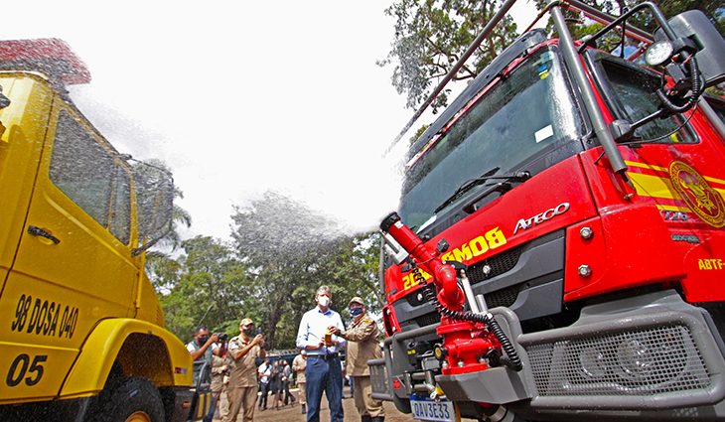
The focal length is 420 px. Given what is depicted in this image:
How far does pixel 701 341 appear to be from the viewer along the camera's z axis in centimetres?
167

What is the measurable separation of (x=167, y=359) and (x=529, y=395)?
2842 millimetres

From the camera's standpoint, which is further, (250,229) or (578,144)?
(250,229)

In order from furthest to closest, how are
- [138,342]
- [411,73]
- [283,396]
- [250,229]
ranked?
1. [283,396]
2. [411,73]
3. [250,229]
4. [138,342]

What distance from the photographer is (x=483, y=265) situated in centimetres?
279

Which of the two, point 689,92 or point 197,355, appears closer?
point 689,92

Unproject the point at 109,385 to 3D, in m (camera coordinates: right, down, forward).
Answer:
(-1.73, 1.20, 2.85)

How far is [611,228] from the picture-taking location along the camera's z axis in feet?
6.73

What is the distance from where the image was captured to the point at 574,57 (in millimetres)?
2613

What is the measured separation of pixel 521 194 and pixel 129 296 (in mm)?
2949

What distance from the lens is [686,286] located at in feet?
6.68

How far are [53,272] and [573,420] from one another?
286cm

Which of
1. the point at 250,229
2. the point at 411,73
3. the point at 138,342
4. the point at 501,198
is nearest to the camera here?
the point at 501,198

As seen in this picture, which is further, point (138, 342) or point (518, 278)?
point (138, 342)

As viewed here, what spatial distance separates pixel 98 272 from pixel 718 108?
18.1ft

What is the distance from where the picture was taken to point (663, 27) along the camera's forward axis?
7.67ft

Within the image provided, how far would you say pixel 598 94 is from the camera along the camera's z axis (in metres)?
2.60

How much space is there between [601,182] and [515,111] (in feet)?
3.26

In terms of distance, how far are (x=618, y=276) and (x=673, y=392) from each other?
52 centimetres

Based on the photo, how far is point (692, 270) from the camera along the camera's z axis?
2109 millimetres

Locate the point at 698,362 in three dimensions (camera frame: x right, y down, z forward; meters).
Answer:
(1.34, 0.61, 1.66)

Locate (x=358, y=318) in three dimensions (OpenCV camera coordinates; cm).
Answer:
(-6, 153, 596)

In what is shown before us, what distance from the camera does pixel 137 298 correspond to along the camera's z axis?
10.9ft
